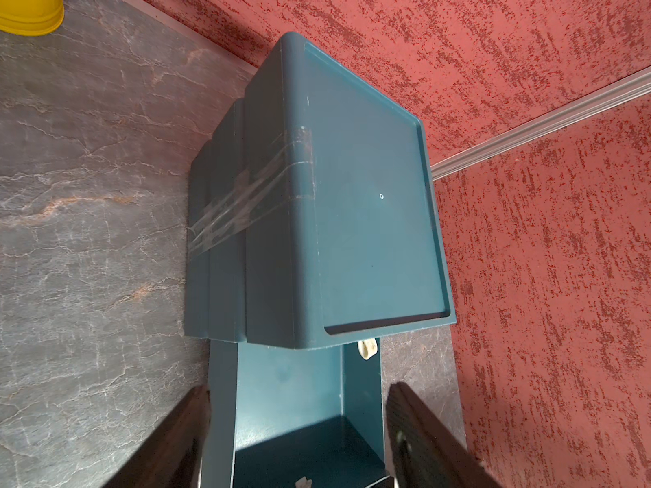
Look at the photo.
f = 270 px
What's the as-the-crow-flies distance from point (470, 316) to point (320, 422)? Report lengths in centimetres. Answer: Just about 59.9 centimetres.
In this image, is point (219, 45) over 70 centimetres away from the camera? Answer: nope
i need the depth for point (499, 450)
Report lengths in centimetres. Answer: Looks like 70.2 centimetres.
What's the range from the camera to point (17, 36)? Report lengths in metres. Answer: 0.248 metres or so.
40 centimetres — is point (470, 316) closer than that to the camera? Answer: nope
